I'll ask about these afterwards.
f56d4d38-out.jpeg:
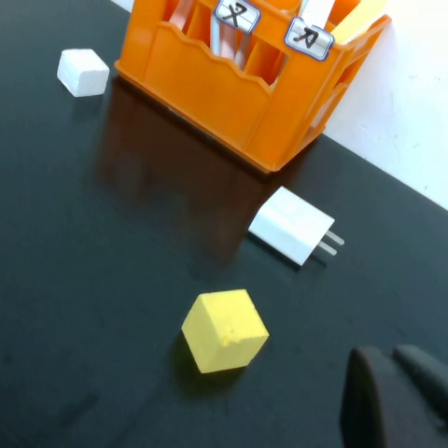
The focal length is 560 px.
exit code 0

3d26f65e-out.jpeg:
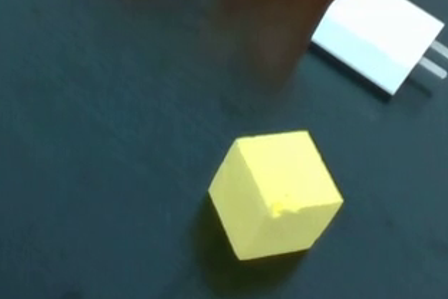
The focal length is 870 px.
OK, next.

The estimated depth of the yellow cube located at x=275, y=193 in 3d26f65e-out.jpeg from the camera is 332 mm.
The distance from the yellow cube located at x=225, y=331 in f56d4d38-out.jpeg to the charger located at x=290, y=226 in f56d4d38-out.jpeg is 137 mm.
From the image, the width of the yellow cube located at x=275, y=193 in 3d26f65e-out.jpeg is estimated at 48 mm.
